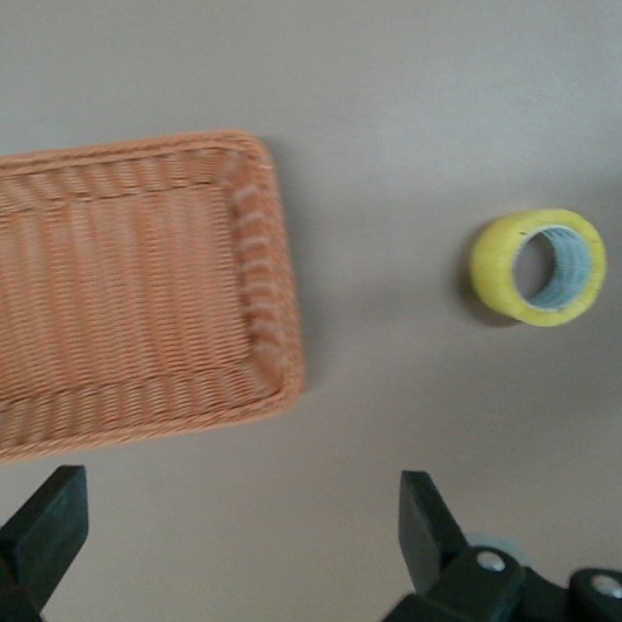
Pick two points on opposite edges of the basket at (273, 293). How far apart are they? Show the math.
True size: about 24.3 cm
Edges: (47, 152), (95, 443)
Apparent size = sqrt((95 - 47)^2 + (443 - 152)^2) = 295 px
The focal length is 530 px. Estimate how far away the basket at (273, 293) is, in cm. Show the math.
Distance from the camera = focal length * true size / apparent size = 530 * 24.3 / 295 = 43.7 cm
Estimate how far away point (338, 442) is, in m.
0.544
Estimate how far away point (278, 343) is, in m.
0.465
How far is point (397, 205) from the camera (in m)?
0.515
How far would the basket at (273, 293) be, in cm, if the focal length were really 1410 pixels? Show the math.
Distance from the camera = focal length * true size / apparent size = 1410 * 24.3 / 295 = 116.1 cm
